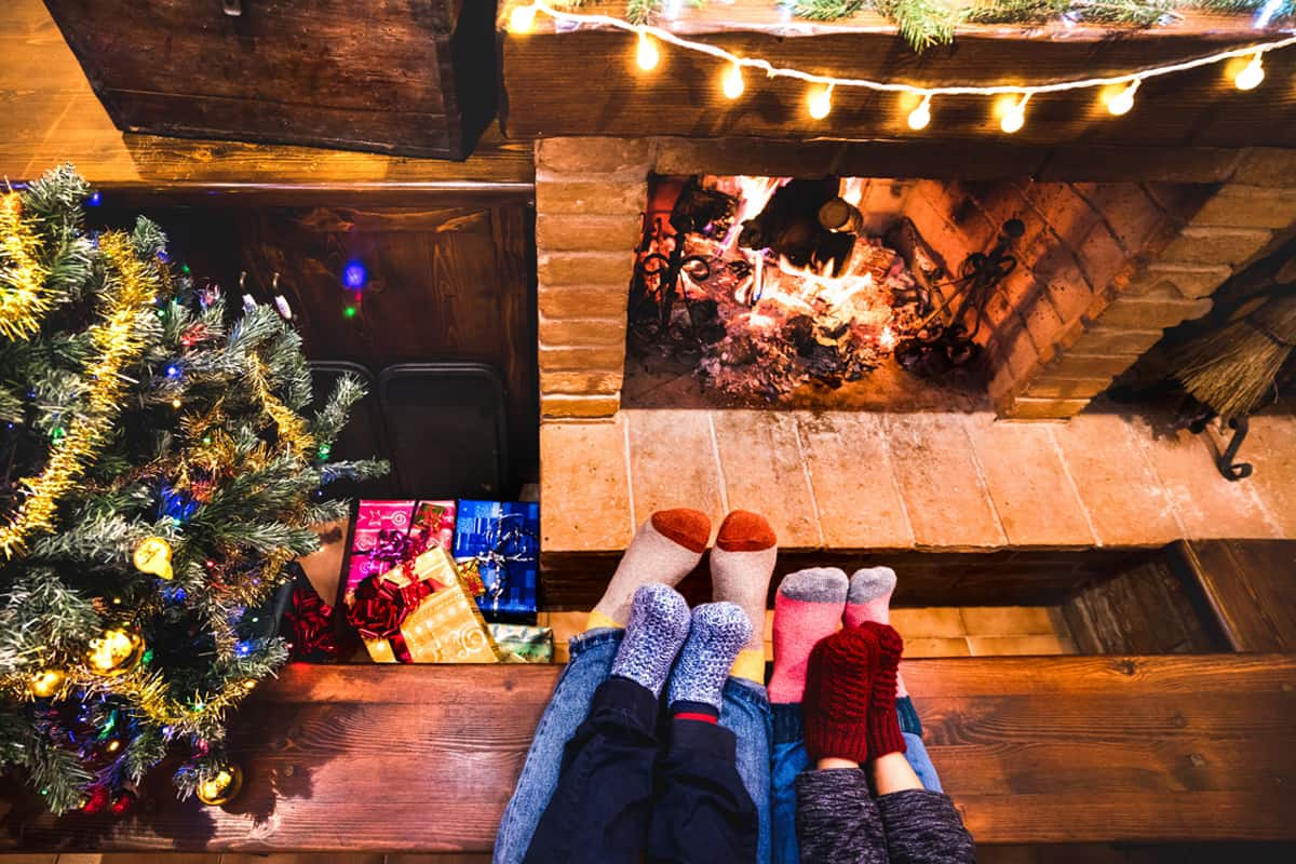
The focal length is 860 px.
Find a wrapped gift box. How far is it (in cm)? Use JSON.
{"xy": [421, 615], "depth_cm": 132.7}
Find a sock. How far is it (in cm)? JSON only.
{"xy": [745, 580], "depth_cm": 125.4}
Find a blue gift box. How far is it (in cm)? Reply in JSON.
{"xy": [501, 556], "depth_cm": 147.6}
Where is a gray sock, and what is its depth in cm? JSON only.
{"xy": [652, 636], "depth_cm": 113.0}
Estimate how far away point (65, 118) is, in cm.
120.4
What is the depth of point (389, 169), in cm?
115.8
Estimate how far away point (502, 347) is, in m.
1.432
